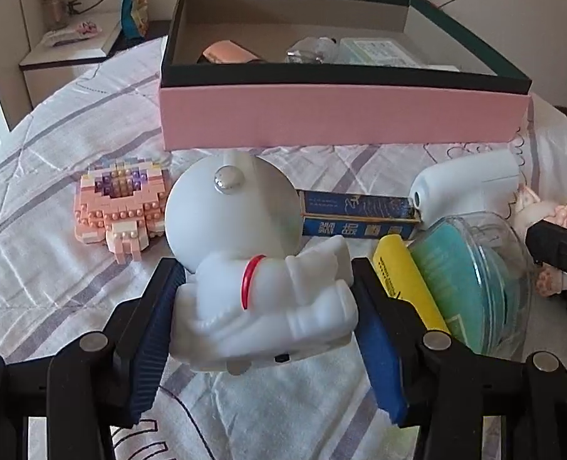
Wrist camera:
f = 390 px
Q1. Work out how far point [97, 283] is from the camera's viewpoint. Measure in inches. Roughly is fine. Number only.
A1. 6

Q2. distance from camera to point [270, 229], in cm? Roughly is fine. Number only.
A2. 10

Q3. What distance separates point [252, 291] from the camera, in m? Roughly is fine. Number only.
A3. 0.09

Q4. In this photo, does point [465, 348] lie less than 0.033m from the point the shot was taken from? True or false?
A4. false

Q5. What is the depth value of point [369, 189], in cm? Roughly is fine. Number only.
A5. 23

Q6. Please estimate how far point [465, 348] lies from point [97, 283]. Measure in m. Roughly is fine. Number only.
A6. 0.15

